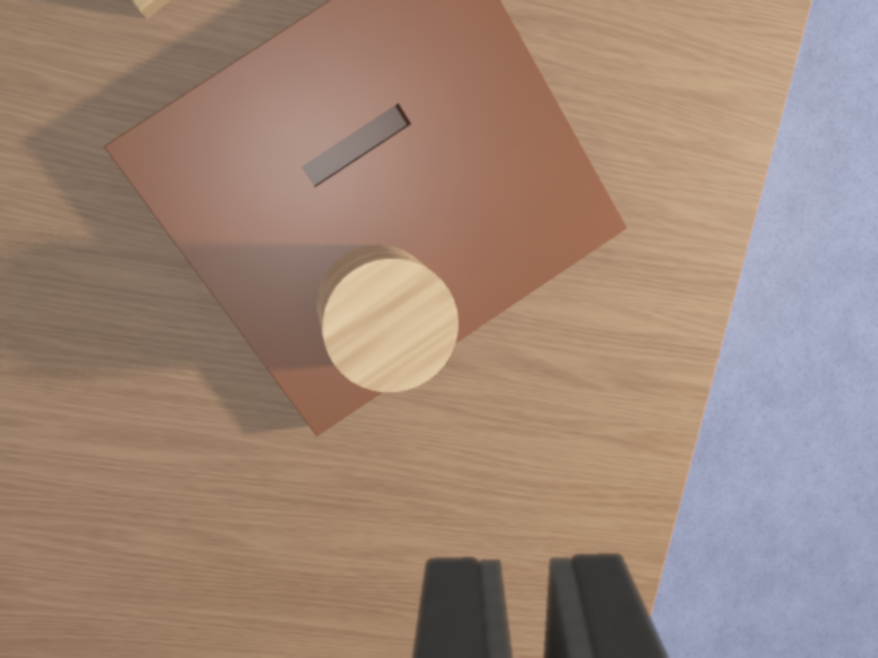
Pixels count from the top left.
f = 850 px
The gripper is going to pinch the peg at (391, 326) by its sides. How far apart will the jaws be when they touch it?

2.1 in

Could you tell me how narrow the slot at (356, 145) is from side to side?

0.4 in

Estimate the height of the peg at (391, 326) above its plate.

1.9 in

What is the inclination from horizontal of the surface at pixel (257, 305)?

0°

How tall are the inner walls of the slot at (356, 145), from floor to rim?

0.6 in

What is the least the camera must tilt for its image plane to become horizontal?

16°

